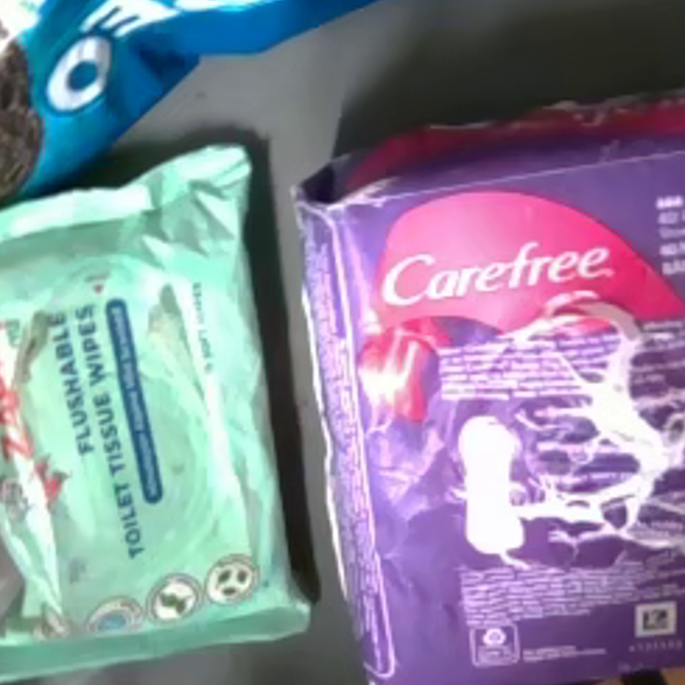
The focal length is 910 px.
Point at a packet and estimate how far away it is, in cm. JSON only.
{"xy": [79, 297], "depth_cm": 19.8}
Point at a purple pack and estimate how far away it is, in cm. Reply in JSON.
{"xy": [638, 280], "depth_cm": 16.5}
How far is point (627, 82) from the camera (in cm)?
20.9
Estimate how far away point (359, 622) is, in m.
0.20
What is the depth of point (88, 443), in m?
0.21
